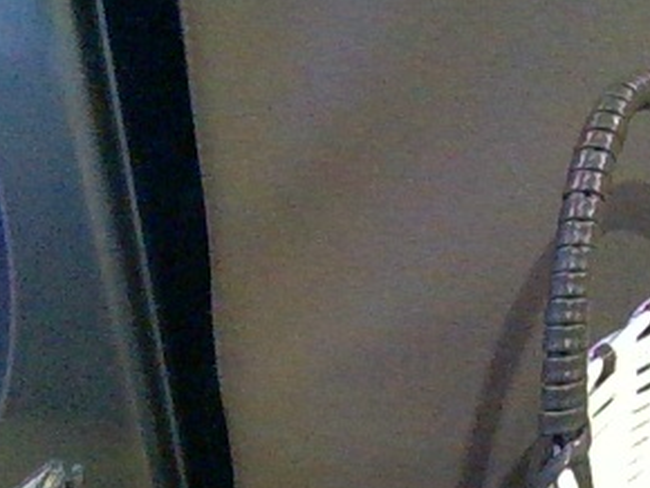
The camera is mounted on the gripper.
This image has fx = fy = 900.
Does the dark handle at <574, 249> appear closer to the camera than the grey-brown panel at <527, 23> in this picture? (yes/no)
yes
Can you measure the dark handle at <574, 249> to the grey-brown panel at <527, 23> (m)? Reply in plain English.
They're about 0.118m apart.
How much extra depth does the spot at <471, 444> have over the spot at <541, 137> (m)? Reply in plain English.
Estimated 0.068m.
